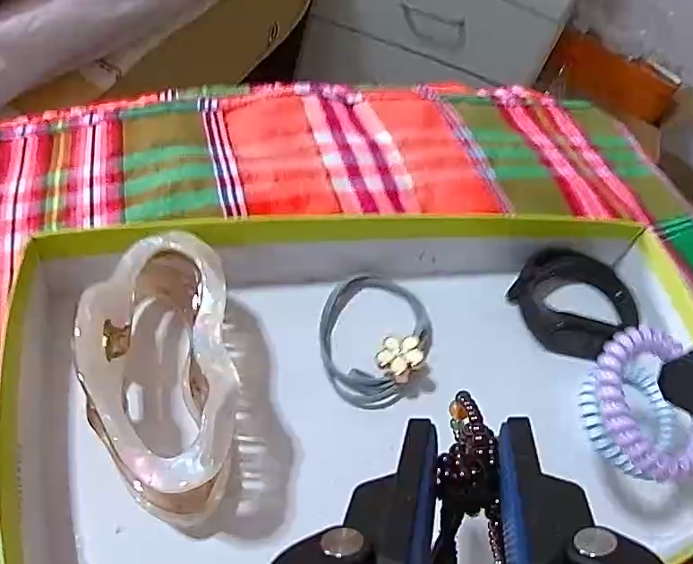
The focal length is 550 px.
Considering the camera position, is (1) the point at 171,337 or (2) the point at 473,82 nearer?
(1) the point at 171,337

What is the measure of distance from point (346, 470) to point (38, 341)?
11.6 centimetres

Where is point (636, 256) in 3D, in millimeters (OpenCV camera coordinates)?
(148, -14, 255)

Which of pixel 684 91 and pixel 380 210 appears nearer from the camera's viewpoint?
pixel 380 210

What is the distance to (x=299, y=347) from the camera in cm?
20.2

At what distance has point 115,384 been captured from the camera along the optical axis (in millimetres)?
144

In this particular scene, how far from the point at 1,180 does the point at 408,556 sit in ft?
0.78

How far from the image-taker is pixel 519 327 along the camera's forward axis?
231mm

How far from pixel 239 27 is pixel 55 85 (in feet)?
1.05

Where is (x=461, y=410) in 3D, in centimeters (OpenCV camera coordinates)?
(2.9, 3.3, 13.7)

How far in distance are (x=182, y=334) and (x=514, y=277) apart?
0.488 feet

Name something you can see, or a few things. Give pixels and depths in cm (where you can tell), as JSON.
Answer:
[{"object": "grey hair tie", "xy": [376, 349]}, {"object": "tray", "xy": [27, 394], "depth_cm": 15.3}]

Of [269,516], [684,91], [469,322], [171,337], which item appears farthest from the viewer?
[684,91]

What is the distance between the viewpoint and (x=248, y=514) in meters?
0.16

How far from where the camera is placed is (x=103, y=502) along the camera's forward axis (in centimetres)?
15.3

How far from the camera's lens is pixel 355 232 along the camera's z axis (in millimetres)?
211

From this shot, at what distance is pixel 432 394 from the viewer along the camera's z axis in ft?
0.66

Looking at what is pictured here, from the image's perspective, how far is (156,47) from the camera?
53.7 centimetres
